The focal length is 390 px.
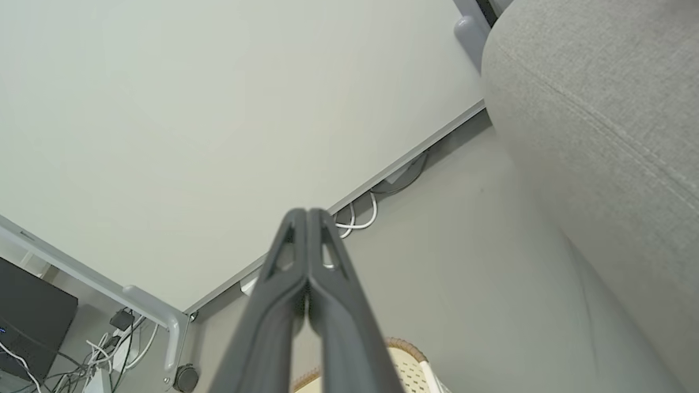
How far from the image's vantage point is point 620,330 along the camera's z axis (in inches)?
18.73

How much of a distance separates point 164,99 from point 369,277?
0.515 metres

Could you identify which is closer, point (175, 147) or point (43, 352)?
point (175, 147)

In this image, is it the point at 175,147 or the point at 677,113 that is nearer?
the point at 677,113

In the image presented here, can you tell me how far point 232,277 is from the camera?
3.104ft

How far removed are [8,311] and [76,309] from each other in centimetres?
34.1

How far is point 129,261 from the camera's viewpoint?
2.842 ft

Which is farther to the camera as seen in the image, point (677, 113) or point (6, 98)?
point (6, 98)

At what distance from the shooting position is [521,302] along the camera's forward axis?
0.569 m

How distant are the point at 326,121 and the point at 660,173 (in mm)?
587

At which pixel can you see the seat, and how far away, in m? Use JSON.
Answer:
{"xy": [661, 124], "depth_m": 0.223}

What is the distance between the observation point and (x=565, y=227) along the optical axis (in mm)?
400

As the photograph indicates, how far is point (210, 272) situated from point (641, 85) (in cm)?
89.8

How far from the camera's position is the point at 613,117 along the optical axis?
0.829 feet

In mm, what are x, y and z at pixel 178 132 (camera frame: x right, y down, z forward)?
(-327, -123, 706)

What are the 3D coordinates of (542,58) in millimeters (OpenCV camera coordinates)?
(156, -113, 329)

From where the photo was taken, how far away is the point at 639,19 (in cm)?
26.5

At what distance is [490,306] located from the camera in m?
0.592
